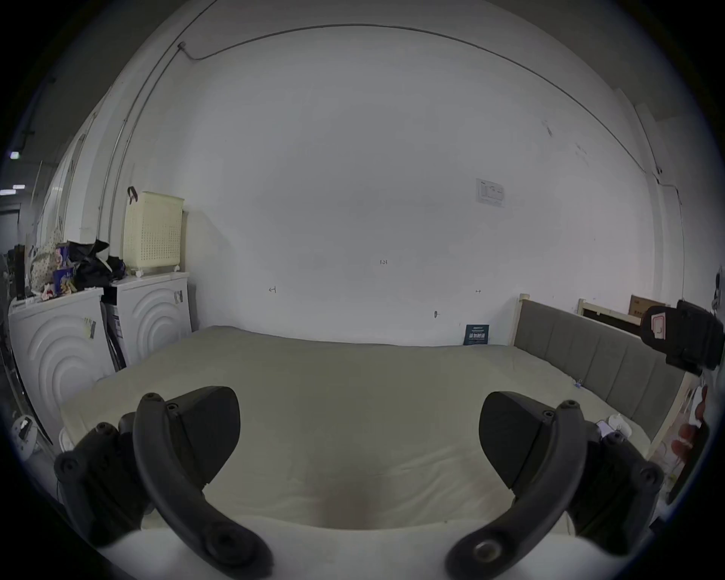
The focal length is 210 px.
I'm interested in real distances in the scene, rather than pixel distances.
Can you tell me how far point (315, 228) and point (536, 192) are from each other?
156.9 centimetres

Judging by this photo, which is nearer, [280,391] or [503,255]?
[280,391]

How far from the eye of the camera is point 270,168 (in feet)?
3.627

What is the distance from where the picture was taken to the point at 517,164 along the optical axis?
108.1cm

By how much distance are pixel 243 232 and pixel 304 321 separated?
67.6cm

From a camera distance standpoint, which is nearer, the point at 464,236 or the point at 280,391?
the point at 280,391

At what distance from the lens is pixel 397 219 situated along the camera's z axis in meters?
1.156

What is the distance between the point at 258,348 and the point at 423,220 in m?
1.132

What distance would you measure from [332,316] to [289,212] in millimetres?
658

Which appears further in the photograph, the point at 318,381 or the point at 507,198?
the point at 507,198

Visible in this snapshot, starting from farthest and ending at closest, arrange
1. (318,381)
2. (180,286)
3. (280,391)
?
(180,286) > (318,381) > (280,391)

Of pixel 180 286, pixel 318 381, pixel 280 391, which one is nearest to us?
pixel 280 391

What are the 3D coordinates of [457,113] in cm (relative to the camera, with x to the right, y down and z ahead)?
(64.6, -121.3, 103.3)

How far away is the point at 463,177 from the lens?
1.113 metres

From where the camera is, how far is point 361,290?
3.961ft

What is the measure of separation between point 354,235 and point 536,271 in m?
1.280

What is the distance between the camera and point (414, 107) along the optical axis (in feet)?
3.397

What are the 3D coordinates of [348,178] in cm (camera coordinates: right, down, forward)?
(-8.3, -64.7, 112.0)

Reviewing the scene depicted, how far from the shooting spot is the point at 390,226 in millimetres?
1161

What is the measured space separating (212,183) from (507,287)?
2.105 meters

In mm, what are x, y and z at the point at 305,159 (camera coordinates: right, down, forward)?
(-344, -784, 1100)

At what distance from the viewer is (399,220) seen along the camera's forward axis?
115.6 centimetres

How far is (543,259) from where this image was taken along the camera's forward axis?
3.842 ft
